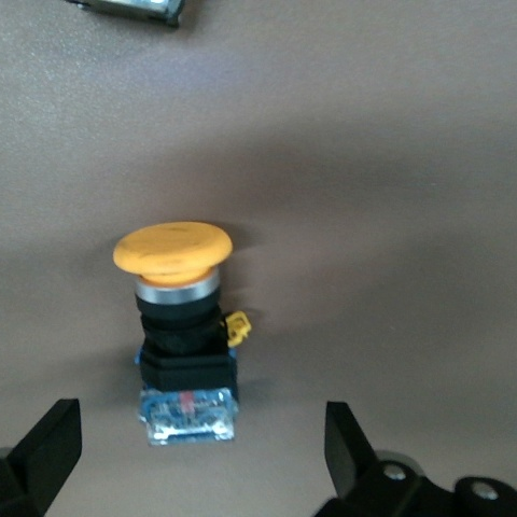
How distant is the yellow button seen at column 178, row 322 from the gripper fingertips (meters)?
Distance is 0.049 meters.
